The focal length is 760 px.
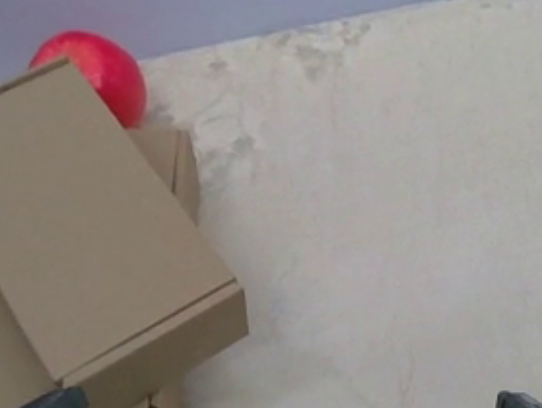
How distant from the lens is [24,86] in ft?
1.397

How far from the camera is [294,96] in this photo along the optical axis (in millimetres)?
570

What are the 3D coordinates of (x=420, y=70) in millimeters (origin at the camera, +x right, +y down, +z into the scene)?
(114, -100, 580)

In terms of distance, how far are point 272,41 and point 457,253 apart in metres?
0.231

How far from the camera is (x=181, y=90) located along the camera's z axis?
57.8 centimetres

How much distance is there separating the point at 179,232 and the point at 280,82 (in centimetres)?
24.4

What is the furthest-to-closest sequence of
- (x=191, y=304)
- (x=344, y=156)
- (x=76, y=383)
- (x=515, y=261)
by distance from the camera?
(x=344, y=156) → (x=515, y=261) → (x=191, y=304) → (x=76, y=383)

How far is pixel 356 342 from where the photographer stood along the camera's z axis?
44.8 centimetres

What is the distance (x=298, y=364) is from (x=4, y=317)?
6.44 inches

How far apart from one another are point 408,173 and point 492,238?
74mm

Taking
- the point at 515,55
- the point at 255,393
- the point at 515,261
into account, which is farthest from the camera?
the point at 515,55

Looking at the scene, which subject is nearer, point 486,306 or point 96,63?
point 486,306

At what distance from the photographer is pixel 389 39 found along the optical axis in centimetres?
60.1

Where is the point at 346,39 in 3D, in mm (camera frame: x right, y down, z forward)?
(60, -126, 603)

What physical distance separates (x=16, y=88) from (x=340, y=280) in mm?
216

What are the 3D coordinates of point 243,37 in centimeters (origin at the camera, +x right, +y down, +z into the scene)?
(-2.0, -12.8, 61.0)

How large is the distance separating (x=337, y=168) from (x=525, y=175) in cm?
13.0

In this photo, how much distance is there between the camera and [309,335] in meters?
0.453

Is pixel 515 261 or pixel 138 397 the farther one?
pixel 515 261

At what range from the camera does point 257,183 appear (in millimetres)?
523

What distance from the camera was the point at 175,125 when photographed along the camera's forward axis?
55.8 cm

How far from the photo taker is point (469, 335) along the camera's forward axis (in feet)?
1.466

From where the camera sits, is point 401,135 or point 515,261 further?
point 401,135
